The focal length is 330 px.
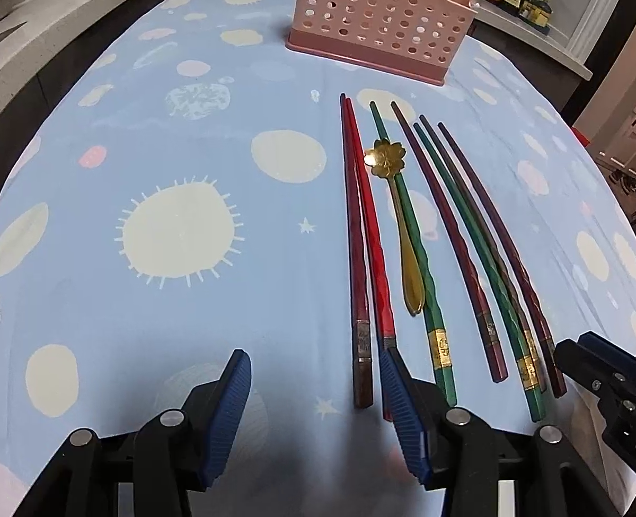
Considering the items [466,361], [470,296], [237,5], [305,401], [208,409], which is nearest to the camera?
[208,409]

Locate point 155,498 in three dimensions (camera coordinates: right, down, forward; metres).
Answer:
(-0.033, 0.048, 0.047)

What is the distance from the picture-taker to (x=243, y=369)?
0.11 m

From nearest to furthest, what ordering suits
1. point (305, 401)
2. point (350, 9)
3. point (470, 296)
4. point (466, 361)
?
point (305, 401)
point (466, 361)
point (470, 296)
point (350, 9)

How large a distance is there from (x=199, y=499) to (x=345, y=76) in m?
0.34

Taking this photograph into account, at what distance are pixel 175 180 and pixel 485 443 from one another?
7.54 inches

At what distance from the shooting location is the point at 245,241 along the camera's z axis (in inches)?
6.46

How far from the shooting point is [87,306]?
128mm

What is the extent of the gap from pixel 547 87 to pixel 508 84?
692 mm

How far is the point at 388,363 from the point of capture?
112 mm

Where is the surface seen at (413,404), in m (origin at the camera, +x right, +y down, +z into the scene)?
(0.027, 0.041, 0.083)

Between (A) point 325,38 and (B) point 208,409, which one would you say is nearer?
(B) point 208,409

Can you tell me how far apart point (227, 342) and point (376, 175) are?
14.1cm

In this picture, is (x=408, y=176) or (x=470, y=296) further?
(x=408, y=176)

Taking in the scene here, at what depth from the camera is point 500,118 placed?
31.0 centimetres

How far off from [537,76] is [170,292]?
1178 millimetres

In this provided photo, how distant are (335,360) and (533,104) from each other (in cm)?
51.0

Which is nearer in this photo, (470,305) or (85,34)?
(470,305)

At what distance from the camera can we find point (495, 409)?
139 mm

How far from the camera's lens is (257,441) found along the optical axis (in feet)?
0.38

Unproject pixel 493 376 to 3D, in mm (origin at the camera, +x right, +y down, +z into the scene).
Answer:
(94, 62, 148)

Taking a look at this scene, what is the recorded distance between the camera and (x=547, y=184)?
262 mm

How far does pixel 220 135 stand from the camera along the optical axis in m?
0.20
